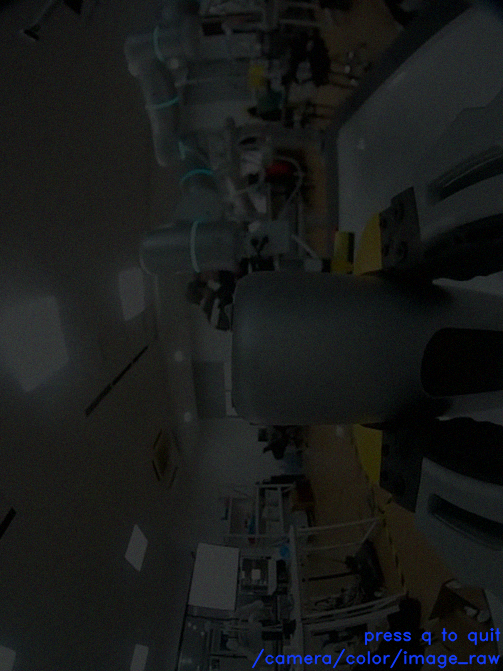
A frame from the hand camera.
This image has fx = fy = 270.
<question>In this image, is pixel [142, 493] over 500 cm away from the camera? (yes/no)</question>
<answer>No</answer>
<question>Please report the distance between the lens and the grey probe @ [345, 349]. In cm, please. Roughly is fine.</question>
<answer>7 cm</answer>
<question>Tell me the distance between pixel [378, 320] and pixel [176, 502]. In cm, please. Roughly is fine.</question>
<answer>542 cm</answer>
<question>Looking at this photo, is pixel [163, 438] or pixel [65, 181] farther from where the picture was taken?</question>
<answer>Pixel [163, 438]</answer>
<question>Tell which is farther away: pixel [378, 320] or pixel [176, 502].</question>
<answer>Pixel [176, 502]</answer>
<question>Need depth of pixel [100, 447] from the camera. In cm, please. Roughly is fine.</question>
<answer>231 cm</answer>
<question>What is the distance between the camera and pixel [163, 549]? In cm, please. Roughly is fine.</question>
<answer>327 cm</answer>
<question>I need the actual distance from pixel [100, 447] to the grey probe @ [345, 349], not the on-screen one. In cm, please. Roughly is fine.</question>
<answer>300 cm</answer>
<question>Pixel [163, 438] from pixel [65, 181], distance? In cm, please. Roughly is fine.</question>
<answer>397 cm</answer>
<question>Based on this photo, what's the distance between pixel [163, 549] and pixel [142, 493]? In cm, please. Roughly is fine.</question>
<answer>147 cm</answer>
